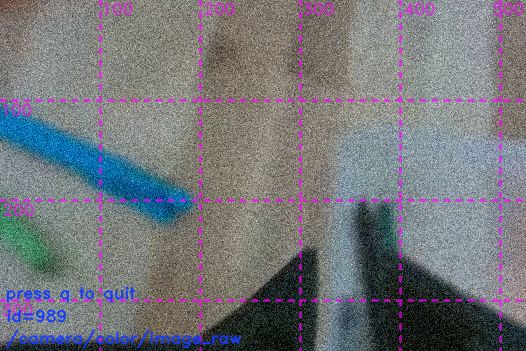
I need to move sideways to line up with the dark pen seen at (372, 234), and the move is 2.1 centimeters right.
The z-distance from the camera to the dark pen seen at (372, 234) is 20.1 centimeters.
